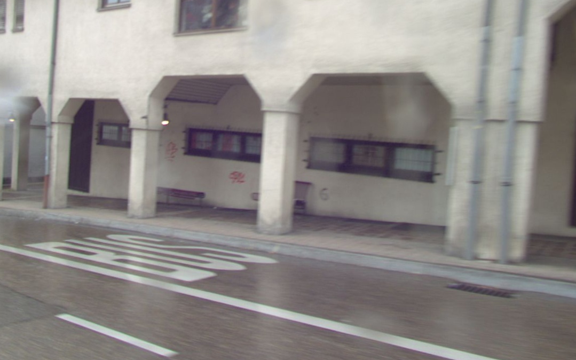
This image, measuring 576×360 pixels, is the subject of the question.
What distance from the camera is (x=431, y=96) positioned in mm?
11312

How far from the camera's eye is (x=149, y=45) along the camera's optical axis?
37.4 feet

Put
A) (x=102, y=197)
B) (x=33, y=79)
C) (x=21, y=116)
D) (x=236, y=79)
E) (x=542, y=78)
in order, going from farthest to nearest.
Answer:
(x=21, y=116)
(x=102, y=197)
(x=33, y=79)
(x=236, y=79)
(x=542, y=78)

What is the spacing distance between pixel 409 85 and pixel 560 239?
154 inches

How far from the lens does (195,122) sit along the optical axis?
1468 cm

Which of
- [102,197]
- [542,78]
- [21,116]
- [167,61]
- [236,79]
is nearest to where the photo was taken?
[542,78]

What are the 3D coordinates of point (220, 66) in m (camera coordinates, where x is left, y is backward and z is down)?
(1.33, -10.33, -2.18)

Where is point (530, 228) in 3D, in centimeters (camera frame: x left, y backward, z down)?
(-321, -779, 62)

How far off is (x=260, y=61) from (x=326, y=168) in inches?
147

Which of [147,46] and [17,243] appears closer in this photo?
[147,46]

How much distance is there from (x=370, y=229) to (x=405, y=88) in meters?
2.98

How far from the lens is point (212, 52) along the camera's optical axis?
10.5m

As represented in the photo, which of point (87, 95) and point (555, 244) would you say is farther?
point (87, 95)

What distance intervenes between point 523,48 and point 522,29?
251 millimetres

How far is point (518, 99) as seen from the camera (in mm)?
7641

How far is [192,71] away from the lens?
10.7 meters

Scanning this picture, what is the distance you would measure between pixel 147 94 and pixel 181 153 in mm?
3727

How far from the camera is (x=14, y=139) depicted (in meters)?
19.7

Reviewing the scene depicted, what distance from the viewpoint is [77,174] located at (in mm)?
17416

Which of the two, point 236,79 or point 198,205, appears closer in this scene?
point 236,79

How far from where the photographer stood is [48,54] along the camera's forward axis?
13.4m

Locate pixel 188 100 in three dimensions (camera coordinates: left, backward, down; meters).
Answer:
(2.53, -13.20, -1.95)

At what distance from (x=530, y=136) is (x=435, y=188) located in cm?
376
